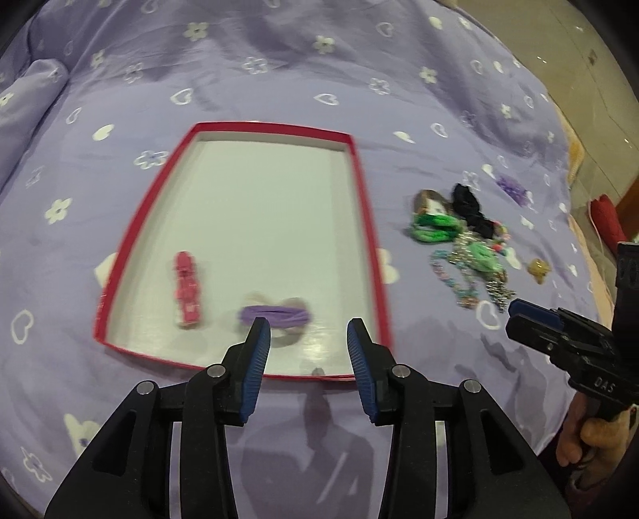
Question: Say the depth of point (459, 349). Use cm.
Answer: 18 cm or so.

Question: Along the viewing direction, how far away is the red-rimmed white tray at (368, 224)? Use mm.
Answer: Close to 218 mm.

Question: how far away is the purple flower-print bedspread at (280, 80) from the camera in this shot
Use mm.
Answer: Somewhere near 341 mm.

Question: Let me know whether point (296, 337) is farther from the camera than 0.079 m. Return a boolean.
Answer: True

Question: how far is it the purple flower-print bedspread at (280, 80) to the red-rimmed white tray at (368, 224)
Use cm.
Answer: Approximately 32 cm.

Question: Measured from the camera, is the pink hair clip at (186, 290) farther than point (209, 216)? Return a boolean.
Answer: False

